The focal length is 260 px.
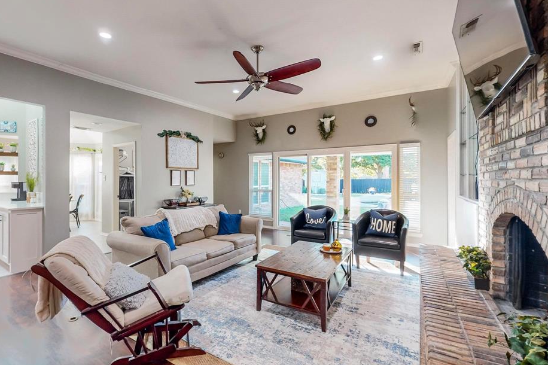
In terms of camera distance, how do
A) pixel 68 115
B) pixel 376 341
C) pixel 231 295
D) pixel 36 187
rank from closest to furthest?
pixel 376 341
pixel 231 295
pixel 68 115
pixel 36 187

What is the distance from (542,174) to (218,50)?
3380mm

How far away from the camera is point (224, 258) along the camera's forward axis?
3.60 metres

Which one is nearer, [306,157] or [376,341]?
[376,341]

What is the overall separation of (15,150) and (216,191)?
4.59 metres

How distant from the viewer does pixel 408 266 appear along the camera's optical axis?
4.01 meters

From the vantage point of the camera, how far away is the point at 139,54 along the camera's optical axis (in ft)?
11.5

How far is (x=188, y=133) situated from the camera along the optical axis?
5.80 metres

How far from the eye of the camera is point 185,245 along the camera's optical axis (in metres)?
3.56

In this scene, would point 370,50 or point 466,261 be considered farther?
point 370,50

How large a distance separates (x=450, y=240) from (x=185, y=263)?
4399mm

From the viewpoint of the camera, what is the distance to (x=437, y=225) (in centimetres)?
496

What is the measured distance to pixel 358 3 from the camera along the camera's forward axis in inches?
100.0

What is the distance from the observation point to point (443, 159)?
490cm

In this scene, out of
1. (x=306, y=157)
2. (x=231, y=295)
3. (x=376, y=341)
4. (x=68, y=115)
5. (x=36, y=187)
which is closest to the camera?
(x=376, y=341)

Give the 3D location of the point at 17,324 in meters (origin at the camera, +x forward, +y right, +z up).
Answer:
(2.33, -2.34, -1.29)

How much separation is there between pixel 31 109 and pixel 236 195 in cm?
481

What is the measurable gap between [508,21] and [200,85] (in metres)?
4.32

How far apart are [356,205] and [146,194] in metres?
4.33

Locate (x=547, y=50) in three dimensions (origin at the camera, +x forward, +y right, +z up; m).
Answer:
(1.31, 1.33, 0.64)

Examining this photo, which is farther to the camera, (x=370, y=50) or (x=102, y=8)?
(x=370, y=50)

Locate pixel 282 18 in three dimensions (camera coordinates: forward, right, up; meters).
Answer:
(2.73, 0.08, 1.73)

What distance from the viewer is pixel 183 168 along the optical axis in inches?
224
